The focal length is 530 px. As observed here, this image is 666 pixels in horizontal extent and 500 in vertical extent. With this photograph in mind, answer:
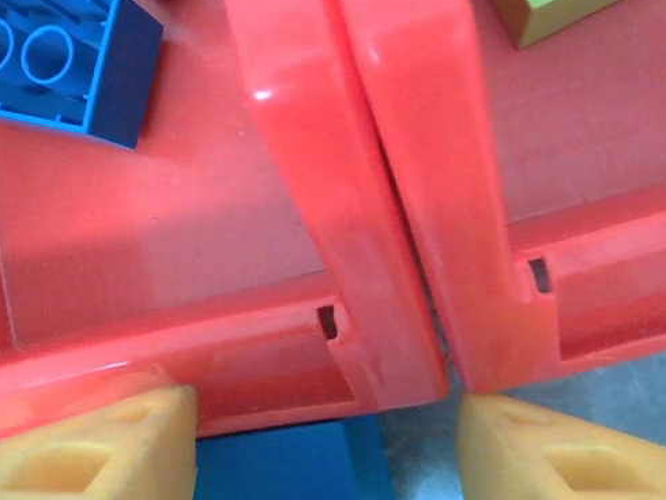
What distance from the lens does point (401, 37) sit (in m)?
0.05

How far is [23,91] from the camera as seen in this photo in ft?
0.45

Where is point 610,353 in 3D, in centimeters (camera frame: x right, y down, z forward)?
(4.3, 1.6, 8.3)

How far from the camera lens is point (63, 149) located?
0.14m

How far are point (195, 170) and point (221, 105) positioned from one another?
0.058 feet

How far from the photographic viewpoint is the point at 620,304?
8.1 centimetres

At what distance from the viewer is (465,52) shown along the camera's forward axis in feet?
0.16

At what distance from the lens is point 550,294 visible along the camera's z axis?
75 mm

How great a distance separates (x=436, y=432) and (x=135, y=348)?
68 mm

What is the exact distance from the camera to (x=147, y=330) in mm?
92

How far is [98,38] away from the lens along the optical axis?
13.0cm

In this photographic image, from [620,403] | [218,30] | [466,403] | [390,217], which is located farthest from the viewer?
[218,30]

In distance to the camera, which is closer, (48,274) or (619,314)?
(619,314)

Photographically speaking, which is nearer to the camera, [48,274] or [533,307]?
[533,307]

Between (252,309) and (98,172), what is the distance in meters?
0.08

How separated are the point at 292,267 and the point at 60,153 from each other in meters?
0.07

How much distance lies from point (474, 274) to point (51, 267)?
0.385ft

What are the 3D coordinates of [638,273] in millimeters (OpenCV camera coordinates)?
(44, 3, 77)

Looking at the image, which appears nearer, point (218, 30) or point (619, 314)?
point (619, 314)

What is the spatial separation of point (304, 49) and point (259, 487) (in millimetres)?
77

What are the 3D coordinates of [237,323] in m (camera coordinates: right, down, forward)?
(-0.015, 0.012, 0.086)

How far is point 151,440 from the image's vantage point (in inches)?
2.88

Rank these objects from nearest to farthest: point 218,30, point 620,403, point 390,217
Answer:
point 390,217
point 620,403
point 218,30
